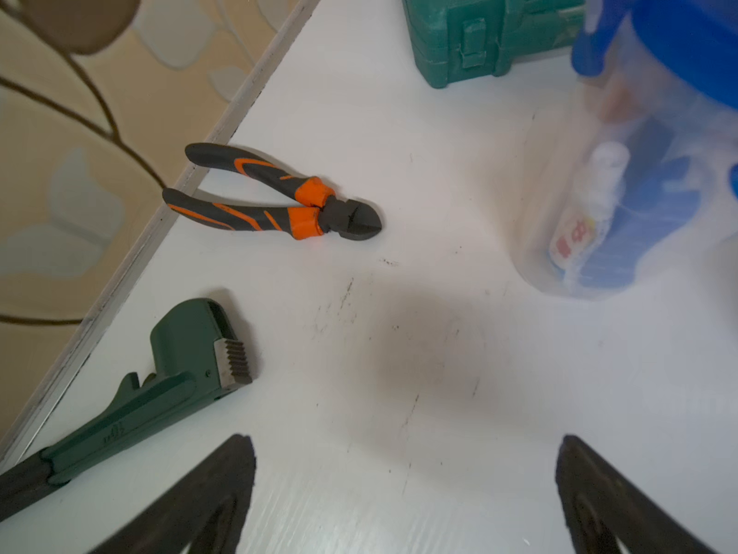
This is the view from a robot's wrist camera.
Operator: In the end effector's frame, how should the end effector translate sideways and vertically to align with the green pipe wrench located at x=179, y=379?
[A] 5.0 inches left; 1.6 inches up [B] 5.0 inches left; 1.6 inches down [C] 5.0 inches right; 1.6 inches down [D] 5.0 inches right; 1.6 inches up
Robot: [B]
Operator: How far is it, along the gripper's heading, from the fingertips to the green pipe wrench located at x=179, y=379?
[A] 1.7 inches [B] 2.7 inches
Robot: [B]
